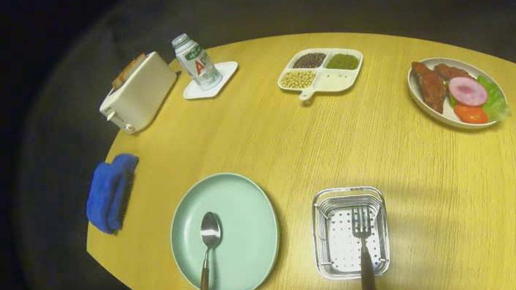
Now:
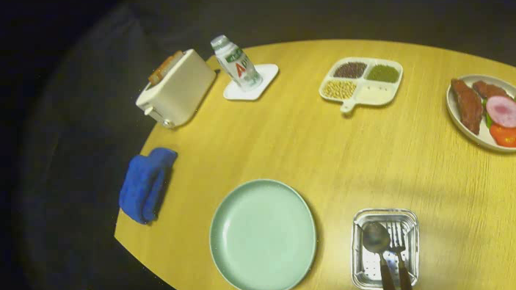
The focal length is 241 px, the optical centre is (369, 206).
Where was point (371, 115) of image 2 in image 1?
[331, 102]
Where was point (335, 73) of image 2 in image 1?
[294, 64]
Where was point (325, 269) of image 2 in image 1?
[292, 263]
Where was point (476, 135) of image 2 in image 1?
[440, 113]
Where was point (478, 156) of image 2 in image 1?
[443, 134]
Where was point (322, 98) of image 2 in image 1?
[281, 89]
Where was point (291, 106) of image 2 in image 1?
[249, 99]
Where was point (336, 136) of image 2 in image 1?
[295, 125]
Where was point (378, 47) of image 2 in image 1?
[338, 37]
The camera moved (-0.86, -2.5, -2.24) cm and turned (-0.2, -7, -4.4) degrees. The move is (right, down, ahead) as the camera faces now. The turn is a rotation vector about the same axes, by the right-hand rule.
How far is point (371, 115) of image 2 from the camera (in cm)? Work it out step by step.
Same point in image 1: (331, 102)
Lens distortion: too large to triangulate
Depth by eye ≈ 41.0 cm
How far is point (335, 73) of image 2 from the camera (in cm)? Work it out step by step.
Same point in image 1: (294, 64)
Lens distortion: too large to triangulate
Depth by eye ≈ 43.5 cm
